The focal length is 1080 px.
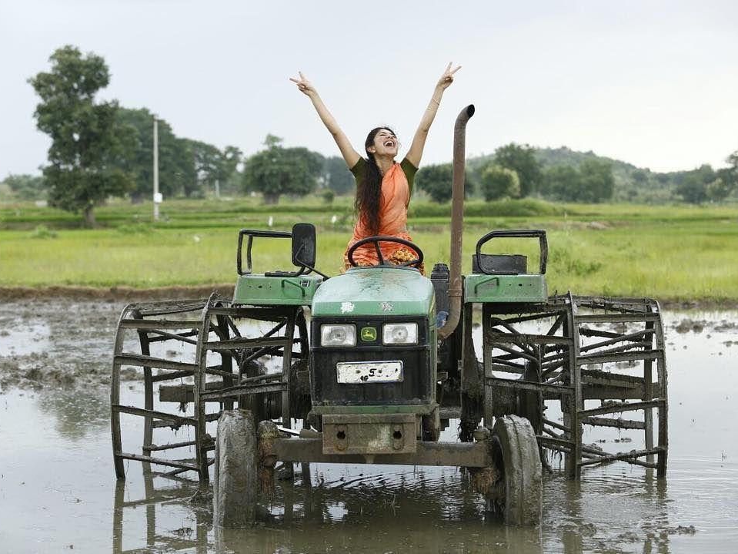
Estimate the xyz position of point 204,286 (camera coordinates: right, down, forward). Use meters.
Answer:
(-3.25, 0.18, 21.29)

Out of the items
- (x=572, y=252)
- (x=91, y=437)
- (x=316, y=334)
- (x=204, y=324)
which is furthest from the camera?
(x=572, y=252)

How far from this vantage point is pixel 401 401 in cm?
593

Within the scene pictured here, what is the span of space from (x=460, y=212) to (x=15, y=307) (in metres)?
16.4

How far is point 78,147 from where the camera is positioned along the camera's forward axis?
204 ft

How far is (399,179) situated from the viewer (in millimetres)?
7105

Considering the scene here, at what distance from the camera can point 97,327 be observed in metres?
17.6

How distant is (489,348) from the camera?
7441mm

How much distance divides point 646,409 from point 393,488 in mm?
2069

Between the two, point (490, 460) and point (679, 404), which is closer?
point (490, 460)

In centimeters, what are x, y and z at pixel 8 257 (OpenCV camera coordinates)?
(-1002, -54, 2992)

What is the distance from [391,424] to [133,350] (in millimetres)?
9157

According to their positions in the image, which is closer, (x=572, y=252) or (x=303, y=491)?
(x=303, y=491)

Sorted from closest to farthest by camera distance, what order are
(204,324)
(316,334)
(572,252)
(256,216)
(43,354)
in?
(316,334) → (204,324) → (43,354) → (572,252) → (256,216)

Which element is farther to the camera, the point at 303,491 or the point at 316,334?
the point at 303,491

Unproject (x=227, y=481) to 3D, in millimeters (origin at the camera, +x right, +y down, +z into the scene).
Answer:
(-813, 1175, 6189)

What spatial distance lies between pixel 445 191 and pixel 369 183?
238 ft

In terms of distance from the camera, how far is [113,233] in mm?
43742

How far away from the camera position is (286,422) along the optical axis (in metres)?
7.42

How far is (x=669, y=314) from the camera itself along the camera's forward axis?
1830cm

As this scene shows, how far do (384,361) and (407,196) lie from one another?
157 centimetres

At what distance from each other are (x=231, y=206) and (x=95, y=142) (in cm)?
1504

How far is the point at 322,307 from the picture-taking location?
5.95 m
